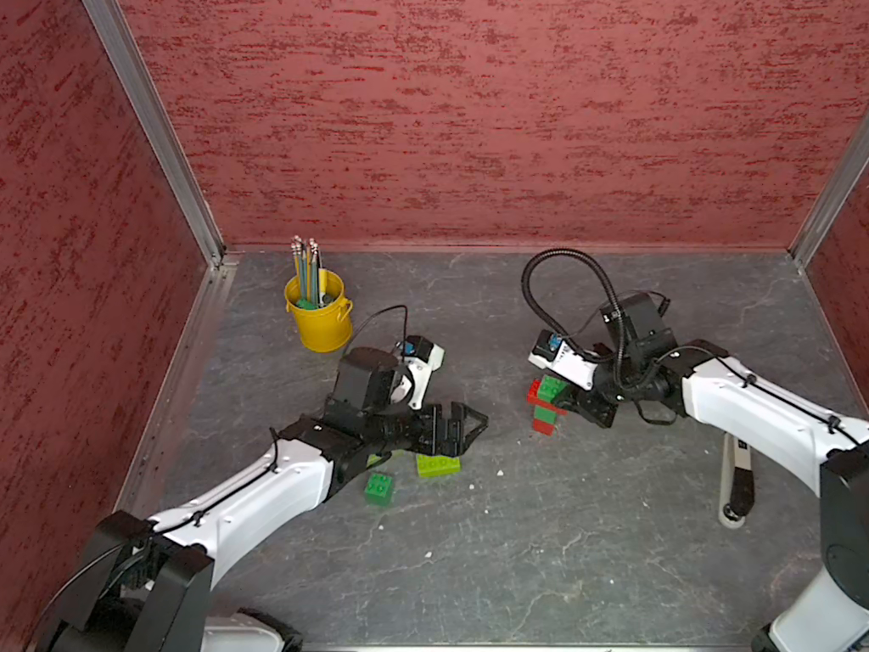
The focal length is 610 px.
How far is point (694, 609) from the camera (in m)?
0.819
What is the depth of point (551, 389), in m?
0.896
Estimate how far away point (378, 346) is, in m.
1.089
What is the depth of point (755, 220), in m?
1.209
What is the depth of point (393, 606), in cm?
81.8
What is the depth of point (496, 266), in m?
1.205
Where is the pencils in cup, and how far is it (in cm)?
(308, 271), 100.8 cm
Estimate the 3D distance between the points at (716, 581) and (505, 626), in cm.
29.9
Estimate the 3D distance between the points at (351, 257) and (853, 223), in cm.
94.3
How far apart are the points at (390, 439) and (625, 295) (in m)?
0.604
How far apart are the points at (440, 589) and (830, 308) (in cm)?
90.2
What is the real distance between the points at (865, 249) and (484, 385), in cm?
71.0
